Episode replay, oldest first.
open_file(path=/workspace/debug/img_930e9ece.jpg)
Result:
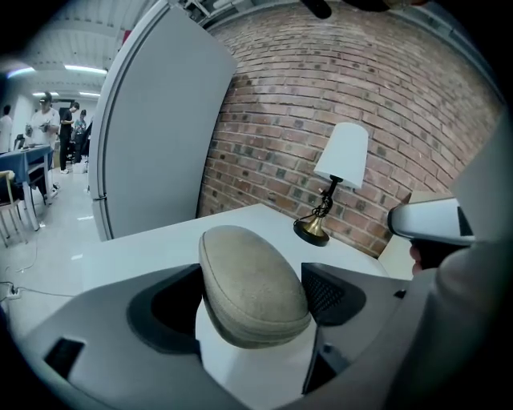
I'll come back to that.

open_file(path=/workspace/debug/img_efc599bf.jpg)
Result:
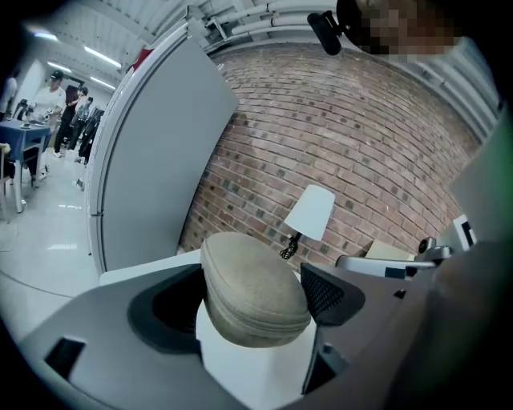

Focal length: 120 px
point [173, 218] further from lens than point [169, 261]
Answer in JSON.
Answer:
{"value": true}
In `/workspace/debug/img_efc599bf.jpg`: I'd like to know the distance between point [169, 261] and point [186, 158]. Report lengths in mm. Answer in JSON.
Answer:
{"value_mm": 510}
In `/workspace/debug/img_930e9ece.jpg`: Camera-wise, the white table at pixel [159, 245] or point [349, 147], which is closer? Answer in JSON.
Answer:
{"value": "white table at pixel [159, 245]"}
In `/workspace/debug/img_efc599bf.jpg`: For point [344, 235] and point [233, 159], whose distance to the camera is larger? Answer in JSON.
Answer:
{"value": "point [233, 159]"}
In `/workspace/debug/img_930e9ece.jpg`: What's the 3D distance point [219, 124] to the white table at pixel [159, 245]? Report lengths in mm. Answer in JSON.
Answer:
{"value_mm": 747}
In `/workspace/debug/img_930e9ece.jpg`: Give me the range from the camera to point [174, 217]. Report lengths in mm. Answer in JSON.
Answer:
{"value_mm": 616}
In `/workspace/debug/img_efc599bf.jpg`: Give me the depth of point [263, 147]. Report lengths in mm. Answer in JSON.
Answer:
{"value_mm": 645}
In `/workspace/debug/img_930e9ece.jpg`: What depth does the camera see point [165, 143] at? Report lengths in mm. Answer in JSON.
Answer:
{"value_mm": 424}
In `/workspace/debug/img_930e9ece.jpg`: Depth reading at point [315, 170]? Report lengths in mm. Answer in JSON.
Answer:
{"value_mm": 342}
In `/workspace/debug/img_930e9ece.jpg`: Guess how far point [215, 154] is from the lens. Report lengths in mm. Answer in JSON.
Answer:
{"value_mm": 696}
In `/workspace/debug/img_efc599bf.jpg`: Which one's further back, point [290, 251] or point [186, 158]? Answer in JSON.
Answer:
{"value": "point [186, 158]"}
